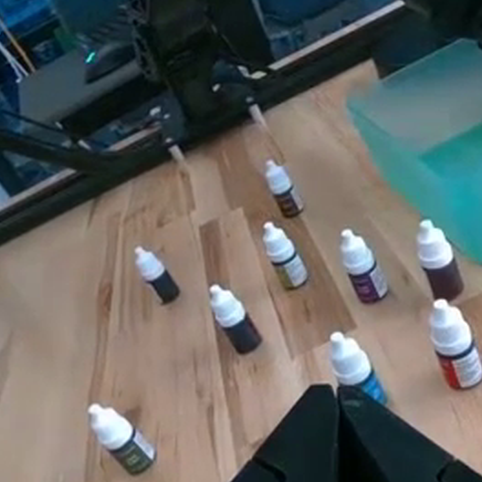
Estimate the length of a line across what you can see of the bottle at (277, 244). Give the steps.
Real size: about 4.9 cm
Edge pixels: (267, 222), (298, 286)
Apparent size = sqrt((298 - 267)^2 + (286 - 222)^2) = 71 px
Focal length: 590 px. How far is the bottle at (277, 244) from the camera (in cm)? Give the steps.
Depth = focal length * real size / apparent size = 590 * 4.9 / 71 = 40.7 cm
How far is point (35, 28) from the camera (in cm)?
339.5
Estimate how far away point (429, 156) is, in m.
0.472
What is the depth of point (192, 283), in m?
0.474
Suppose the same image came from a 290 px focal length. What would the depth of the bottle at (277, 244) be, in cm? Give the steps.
Depth = focal length * real size / apparent size = 290 * 4.9 / 71 = 20.0 cm
